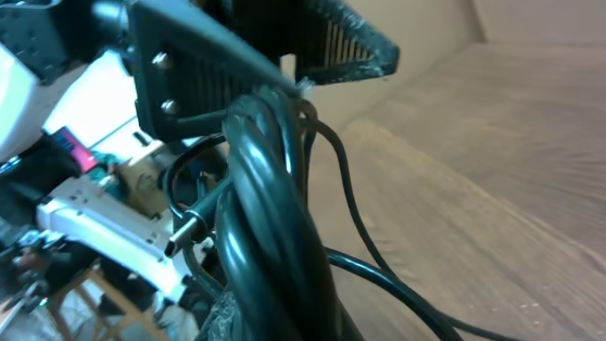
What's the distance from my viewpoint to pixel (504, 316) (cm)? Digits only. 36.9
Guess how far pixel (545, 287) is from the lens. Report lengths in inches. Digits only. 14.7
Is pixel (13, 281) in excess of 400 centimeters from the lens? no
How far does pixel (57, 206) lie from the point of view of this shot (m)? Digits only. 0.387
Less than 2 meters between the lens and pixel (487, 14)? yes
